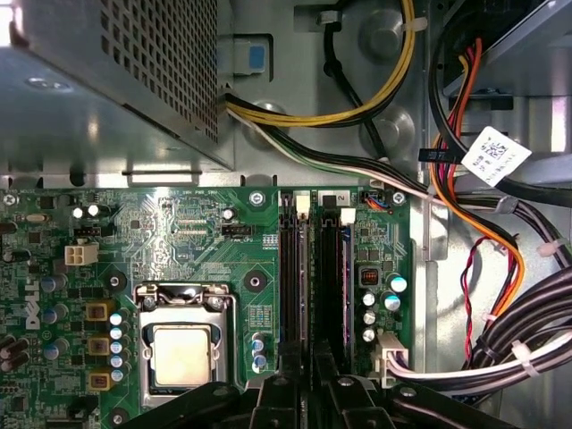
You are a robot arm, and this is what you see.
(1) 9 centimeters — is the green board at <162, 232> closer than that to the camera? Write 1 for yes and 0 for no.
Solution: 0
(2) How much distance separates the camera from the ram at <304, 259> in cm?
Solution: About 15.9 centimeters.
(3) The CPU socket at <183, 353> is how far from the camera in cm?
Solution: About 18.1 centimeters.
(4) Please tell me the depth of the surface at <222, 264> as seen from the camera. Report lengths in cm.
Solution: About 18.5 centimeters.
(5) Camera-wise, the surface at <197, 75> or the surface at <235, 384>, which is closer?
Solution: The surface at <197, 75>.
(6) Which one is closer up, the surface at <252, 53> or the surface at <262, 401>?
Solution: The surface at <262, 401>.
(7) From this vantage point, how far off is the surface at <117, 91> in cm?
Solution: About 6.7 centimeters.
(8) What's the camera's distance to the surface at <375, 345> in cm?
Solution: About 17.1 centimeters.
